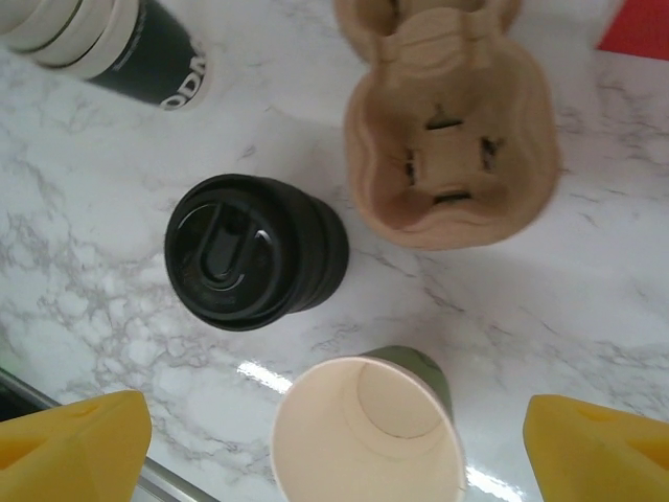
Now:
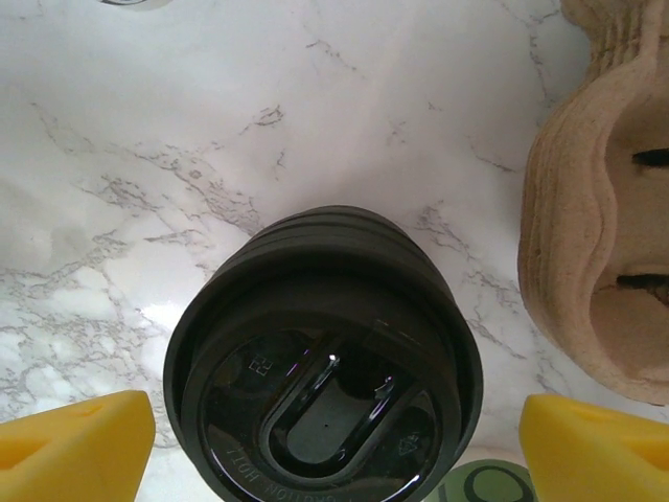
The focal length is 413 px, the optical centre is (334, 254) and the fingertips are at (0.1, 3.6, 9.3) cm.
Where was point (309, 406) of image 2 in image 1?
[214, 243]
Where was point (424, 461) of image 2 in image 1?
[271, 270]
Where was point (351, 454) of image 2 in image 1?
[236, 268]
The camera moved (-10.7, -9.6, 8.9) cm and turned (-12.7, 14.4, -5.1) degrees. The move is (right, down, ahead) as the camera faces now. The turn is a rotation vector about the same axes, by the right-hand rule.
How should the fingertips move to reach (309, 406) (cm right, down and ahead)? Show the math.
Same point in image 1: (214, 243)
Lens distortion: small
With the camera's turn undone = (214, 243) rotated by (12.7, -14.4, 5.1) degrees = (89, 124)
Shift in y = 124 − 406 = -282 px
Pixels from centre = 124 − 254 = -130 px
Depth = (focal length × move down − pixels from centre × move ahead) ÷ shift = (413 × (-9.6) − (-130) × 8.9) ÷ (-282) = (-3964.8 − (-1157)) ÷ (-282) = -2807.8 ÷ (-282) = 10.0 cm
Right of the camera = (x − centre x) × depth ÷ focal length = (309 − 334) × 10.0 ÷ 413 = -0.6 cm
Down from the camera = (y − centre y) × depth ÷ focal length = (406 − 254) × 10.0 ÷ 413 = 3.7 cm
Offset = (right, down, depth) − fingertips = (-0.6, 3.7, 10.0) − (0.1, 3.6, 9.3) = (-0.7, 0.1, 0.7) cm
Is that point where the fingertips would close? maybe
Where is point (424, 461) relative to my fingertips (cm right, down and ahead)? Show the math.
Same point in image 1: (271, 270)
Lens distortion: small
With the camera's turn undone = (271, 270) rotated by (12.7, -14.4, 5.1) degrees = (158, 164)
Shift in y = 164 − 461 = -297 px
Pixels from centre = 164 − 254 = -90 px
Depth = (focal length × move down − pixels from centre × move ahead) ÷ shift = (413 × (-9.6) − (-90) × 8.9) ÷ (-297) = (-3964.8 − (-801)) ÷ (-297) = -3163.8 ÷ (-297) = 10.7 cm
Right of the camera = (x − centre x) × depth ÷ focal length = (424 − 334) × 10.7 ÷ 413 = 2.3 cm
Down from the camera = (y − centre y) × depth ÷ focal length = (461 − 254) × 10.7 ÷ 413 = 5.4 cm
Offset = (right, down, depth) − fingertips = (2.3, 5.4, 10.7) − (0.1, 3.6, 9.3) = (2.2, 1.8, 1.4) cm
Is that point where the fingertips would close? no
